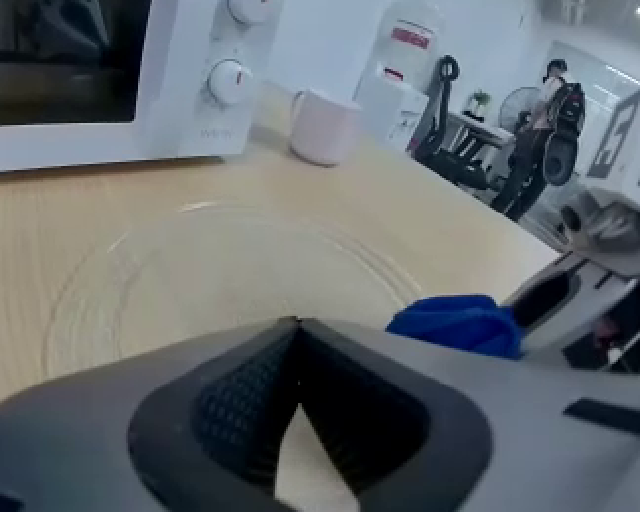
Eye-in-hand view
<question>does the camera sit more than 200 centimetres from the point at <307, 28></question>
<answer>No</answer>
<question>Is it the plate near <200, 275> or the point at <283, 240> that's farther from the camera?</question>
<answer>The point at <283, 240></answer>
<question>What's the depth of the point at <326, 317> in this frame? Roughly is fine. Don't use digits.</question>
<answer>Twenty-one centimetres</answer>
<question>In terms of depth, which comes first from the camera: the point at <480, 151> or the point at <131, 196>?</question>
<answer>The point at <131, 196></answer>
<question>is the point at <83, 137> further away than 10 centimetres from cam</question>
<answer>Yes</answer>
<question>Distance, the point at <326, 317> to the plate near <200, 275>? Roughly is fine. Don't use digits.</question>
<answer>Nine centimetres</answer>
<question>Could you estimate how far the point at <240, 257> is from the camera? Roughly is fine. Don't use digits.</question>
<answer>Twenty-three centimetres</answer>
